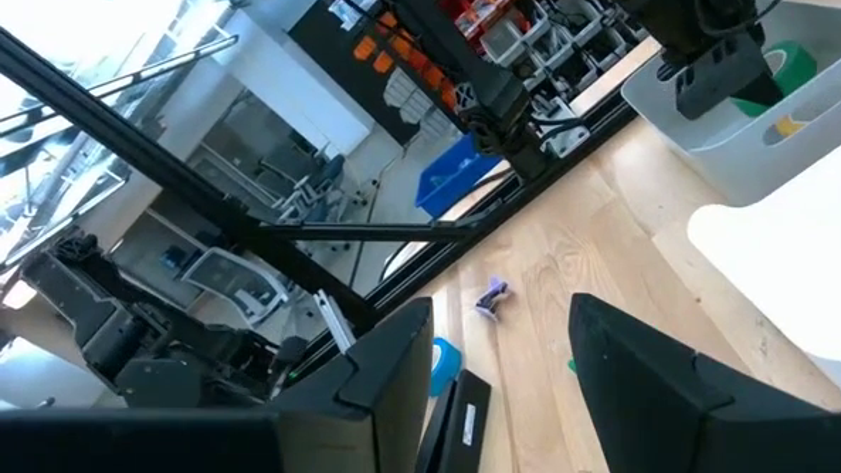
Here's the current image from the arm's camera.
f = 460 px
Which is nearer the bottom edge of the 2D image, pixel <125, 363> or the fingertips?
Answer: pixel <125, 363>
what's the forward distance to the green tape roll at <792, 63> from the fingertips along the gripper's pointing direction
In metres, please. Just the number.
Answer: 0.306
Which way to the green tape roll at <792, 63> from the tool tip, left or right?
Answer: right
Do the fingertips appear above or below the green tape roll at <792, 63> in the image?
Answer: below
